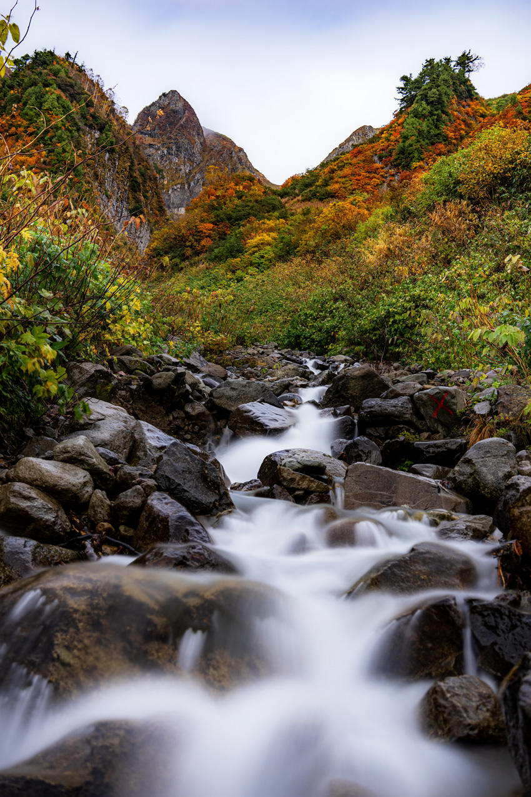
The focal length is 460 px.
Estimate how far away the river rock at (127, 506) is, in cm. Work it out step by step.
Edge pixels: (133, 485), (133, 527)
Real size ≈ 33.5 cm
Size in the image = 527 − 485 = 42 px
Depth = focal length × real size ÷ size in the image = 460 × 33.5 ÷ 42 = 366.9 cm
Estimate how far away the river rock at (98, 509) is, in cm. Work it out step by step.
Edge pixels: (96, 489), (96, 525)
Real size ≈ 28.4 cm
Size in the image = 525 − 489 = 36 px
Depth = focal length × real size ÷ size in the image = 460 × 28.4 ÷ 36 = 362.9 cm
